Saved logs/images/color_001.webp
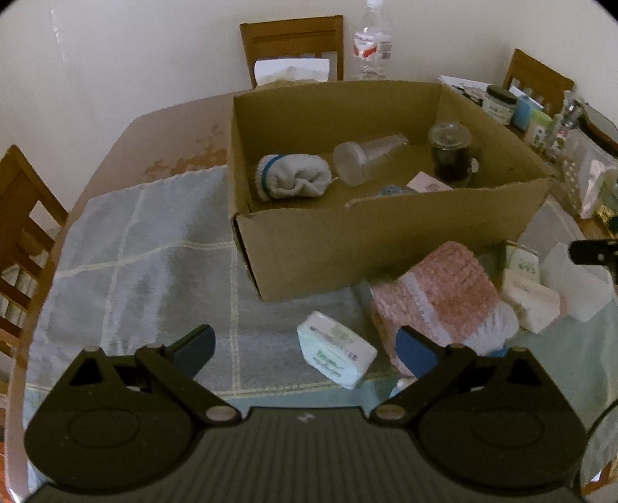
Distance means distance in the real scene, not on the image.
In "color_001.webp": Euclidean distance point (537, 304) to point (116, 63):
140 cm.
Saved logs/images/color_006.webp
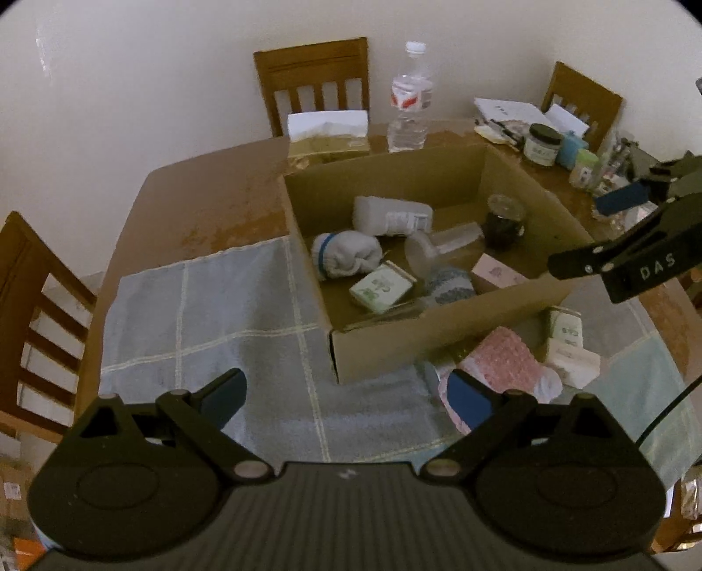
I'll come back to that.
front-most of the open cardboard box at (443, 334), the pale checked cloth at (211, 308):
The open cardboard box.
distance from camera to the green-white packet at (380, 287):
35 cm.
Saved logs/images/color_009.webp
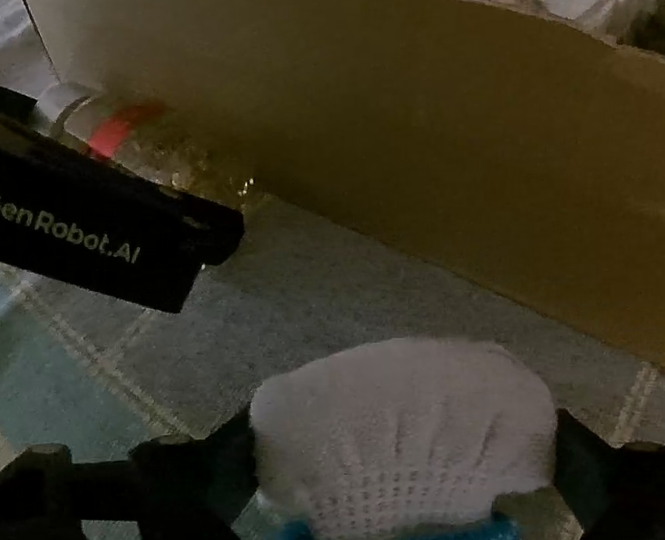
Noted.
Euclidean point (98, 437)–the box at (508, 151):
14 cm.
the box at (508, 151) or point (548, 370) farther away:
Point (548, 370).
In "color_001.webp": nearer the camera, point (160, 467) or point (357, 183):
Point (160, 467).
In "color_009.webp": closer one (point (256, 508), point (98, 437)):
Point (256, 508).
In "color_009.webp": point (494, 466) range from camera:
11 cm.
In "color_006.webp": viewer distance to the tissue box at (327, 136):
49 cm.
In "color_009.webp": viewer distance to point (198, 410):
17 cm.
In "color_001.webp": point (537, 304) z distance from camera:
18 cm.
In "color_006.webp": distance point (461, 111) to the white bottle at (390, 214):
115 cm.
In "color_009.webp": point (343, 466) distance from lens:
11 cm.
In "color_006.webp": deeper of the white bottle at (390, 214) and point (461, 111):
Point (461, 111).
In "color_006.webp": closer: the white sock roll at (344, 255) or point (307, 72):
The white sock roll at (344, 255).
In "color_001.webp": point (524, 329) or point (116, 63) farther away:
Point (116, 63).
